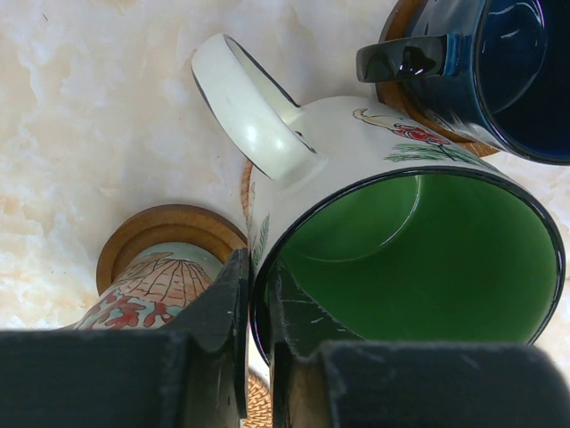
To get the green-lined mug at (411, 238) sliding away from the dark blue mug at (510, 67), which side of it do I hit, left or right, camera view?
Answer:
right
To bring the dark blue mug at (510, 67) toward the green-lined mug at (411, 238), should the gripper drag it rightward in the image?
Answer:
no
